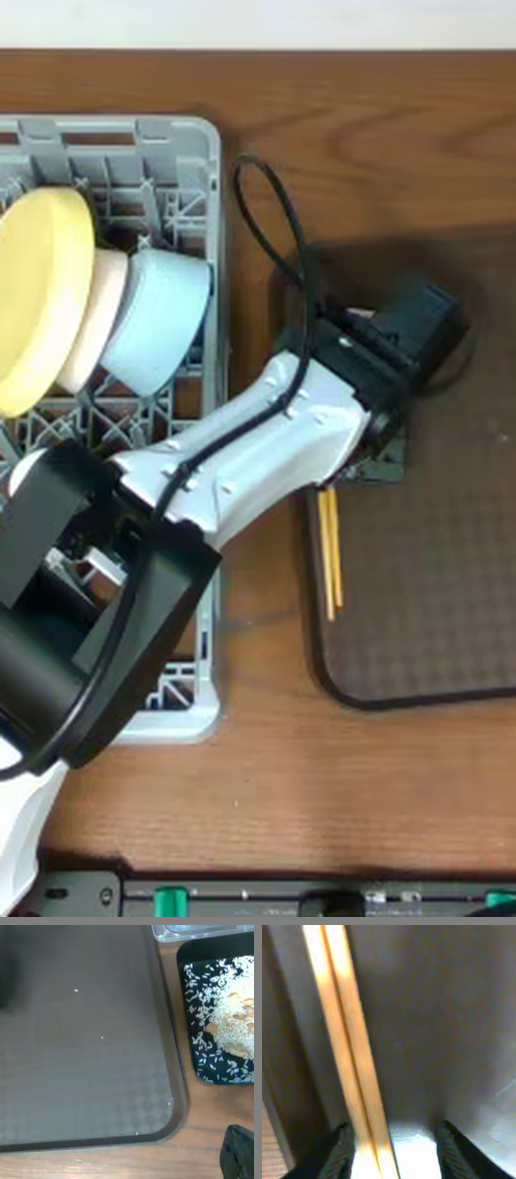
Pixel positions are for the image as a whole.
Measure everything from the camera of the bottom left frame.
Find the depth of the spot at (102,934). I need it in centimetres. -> 50.3 cm.
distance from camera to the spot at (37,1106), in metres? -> 0.433 m.
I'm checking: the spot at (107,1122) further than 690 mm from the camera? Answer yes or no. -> No.
